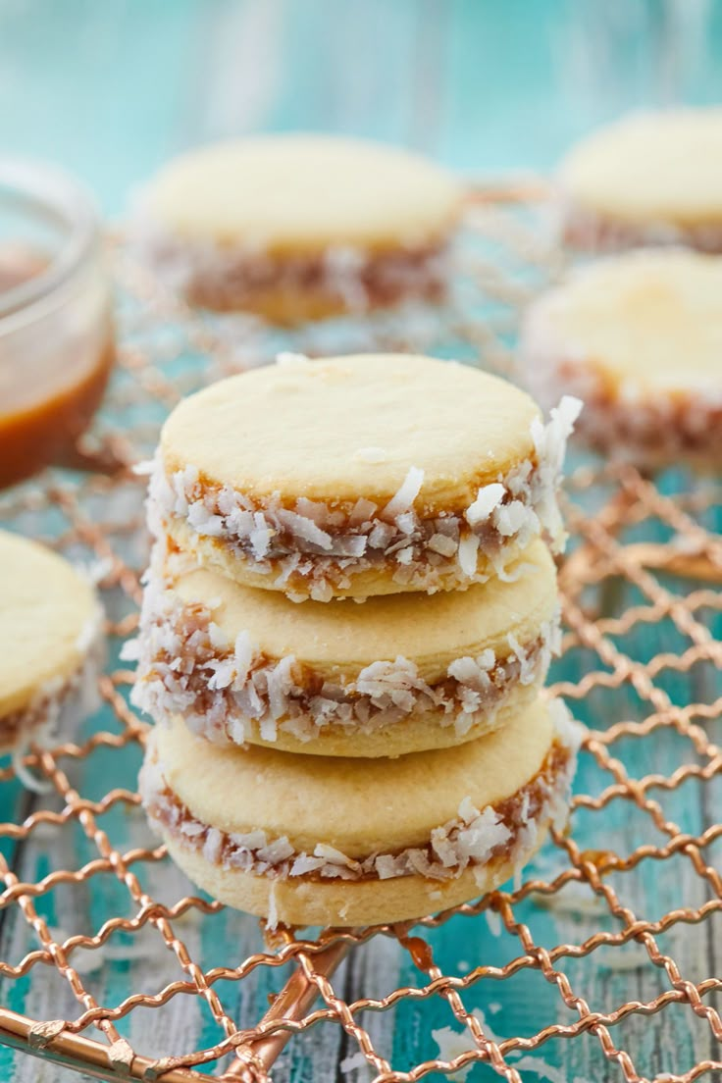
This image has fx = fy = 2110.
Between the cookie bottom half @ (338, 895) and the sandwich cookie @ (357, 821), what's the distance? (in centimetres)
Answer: 1.1
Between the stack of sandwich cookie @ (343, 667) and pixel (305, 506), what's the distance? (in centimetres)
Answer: 2.2
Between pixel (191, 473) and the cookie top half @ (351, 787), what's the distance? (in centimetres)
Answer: 4.8
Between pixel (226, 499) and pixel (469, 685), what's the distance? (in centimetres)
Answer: 4.0
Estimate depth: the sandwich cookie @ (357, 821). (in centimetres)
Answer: 28.5
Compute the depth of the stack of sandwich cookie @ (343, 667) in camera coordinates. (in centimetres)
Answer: 27.6
